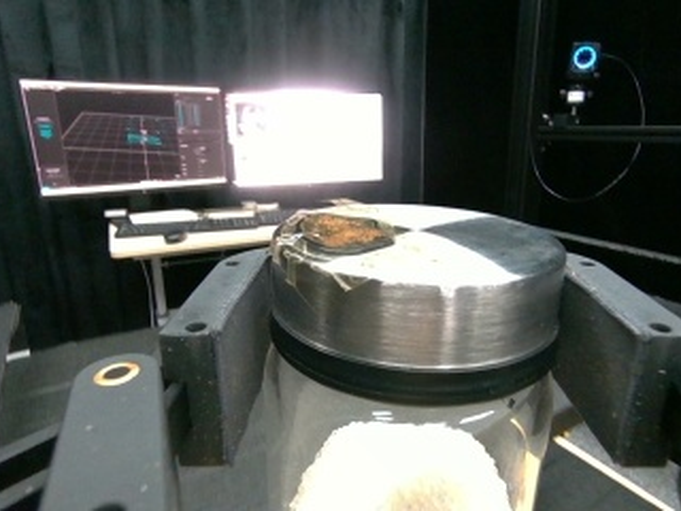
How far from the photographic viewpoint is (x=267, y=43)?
2081 millimetres

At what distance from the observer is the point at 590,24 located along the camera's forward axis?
1.21 metres

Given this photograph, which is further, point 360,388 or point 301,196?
point 301,196

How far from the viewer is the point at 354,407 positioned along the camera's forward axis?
75mm

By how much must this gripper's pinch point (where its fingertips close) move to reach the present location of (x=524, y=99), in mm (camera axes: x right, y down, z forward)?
(506, -450, 1169)

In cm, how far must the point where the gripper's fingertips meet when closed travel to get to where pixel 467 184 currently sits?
152.8

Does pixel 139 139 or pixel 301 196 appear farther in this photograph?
pixel 301 196

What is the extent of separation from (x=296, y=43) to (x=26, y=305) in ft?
5.22

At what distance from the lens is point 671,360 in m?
0.07

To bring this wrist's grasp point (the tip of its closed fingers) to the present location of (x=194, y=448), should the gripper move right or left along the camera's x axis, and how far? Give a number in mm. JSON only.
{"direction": "left", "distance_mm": 37}

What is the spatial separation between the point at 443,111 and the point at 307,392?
163.2 centimetres

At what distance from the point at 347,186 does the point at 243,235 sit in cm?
85.3

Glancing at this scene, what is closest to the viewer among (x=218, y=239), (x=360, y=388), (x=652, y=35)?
(x=360, y=388)

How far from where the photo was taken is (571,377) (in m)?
0.09

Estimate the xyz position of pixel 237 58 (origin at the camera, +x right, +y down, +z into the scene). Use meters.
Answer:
(-0.452, -0.866, 2.045)

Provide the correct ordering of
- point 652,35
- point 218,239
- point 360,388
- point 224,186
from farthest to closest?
point 224,186 > point 218,239 > point 652,35 > point 360,388

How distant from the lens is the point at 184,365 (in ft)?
0.24

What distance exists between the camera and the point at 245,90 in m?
1.91

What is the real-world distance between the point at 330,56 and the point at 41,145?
1286 mm

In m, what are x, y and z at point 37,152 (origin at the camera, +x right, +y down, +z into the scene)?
(-1.031, -0.352, 1.602)

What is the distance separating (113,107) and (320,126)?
2.621ft

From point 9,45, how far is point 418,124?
5.765 ft

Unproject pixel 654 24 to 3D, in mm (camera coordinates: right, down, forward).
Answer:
(765, -563, 1089)

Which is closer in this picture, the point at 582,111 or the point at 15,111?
the point at 582,111

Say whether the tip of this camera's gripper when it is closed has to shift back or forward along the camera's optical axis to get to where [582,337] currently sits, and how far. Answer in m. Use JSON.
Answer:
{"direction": "back", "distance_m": 0.030}

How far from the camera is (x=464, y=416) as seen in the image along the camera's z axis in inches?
2.91

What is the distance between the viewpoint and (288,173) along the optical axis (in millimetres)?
2027
